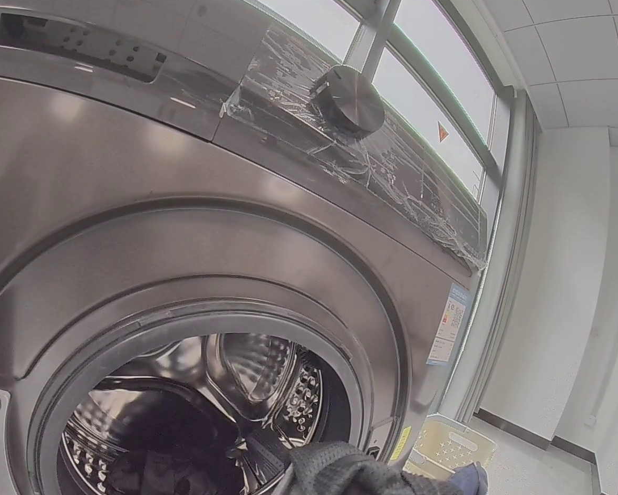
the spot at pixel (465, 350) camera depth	173 cm
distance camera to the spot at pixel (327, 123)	20 cm
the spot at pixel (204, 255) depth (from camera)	18 cm
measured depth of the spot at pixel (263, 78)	17 cm
